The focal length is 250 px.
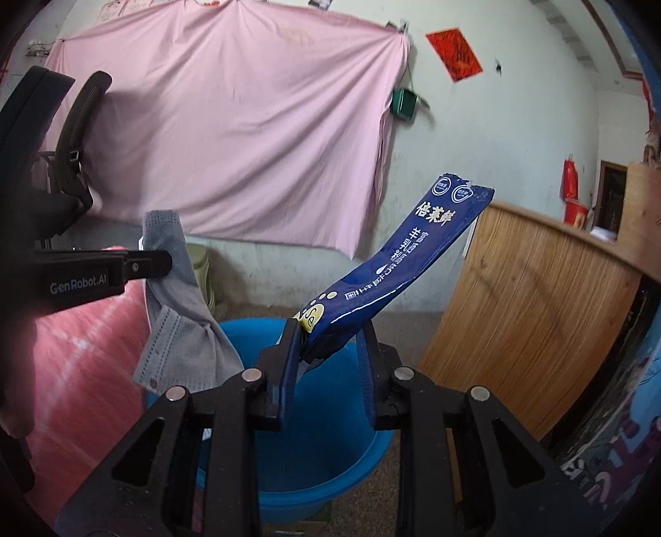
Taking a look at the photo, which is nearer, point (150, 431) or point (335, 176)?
point (150, 431)

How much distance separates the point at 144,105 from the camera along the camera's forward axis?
27.50 inches

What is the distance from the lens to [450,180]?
98mm

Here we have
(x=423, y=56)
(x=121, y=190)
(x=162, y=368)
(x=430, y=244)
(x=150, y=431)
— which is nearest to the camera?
(x=150, y=431)

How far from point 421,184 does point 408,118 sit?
335 mm

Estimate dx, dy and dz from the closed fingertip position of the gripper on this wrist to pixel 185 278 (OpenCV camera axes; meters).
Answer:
(-0.105, -0.025, 0.038)

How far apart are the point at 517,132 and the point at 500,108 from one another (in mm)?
226

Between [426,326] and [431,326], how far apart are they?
35 millimetres

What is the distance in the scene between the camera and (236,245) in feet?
3.476

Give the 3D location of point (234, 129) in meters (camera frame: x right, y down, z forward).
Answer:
(-0.360, -0.523, 0.853)

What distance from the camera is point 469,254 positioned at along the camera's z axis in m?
0.491

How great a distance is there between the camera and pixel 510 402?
31.8 cm

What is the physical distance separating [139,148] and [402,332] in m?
1.504

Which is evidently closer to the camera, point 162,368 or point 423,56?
point 162,368

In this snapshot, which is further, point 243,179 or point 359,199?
point 359,199

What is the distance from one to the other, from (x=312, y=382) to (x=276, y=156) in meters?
0.838

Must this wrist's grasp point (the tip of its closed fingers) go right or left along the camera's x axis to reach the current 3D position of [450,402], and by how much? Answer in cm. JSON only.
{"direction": "right", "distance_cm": 3.9}

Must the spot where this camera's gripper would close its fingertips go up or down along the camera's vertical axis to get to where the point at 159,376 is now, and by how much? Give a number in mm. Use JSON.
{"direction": "down", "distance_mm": 33}

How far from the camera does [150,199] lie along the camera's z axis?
2.808 ft

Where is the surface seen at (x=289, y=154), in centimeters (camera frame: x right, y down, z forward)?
(-14.4, -42.6, 93.0)

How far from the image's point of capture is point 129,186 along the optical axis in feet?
2.645

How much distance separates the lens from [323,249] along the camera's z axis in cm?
116.1

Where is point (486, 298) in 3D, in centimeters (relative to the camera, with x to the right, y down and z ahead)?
(32.1, 7.2, 43.2)

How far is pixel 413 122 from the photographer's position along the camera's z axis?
1019mm

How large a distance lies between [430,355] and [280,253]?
30.44 inches

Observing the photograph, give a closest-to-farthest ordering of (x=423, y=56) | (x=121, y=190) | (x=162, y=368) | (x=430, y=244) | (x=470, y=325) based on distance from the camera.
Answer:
(x=430, y=244), (x=162, y=368), (x=470, y=325), (x=121, y=190), (x=423, y=56)

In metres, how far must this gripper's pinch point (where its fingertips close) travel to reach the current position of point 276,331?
0.229
